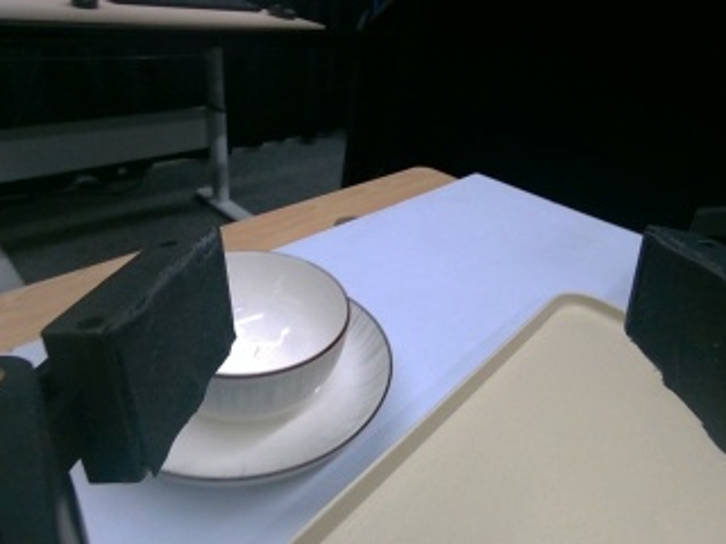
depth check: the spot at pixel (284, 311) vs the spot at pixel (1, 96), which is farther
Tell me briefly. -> The spot at pixel (1, 96) lies farther out.
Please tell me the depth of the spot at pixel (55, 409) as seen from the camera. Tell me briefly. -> It's 6.4 cm away.
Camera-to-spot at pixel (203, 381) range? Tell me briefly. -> I'd say 9.0 cm.
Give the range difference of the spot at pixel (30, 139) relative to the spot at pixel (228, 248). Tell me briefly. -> About 105.4 cm further away.
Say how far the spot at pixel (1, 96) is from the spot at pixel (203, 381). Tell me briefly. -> Close to 207.5 cm.
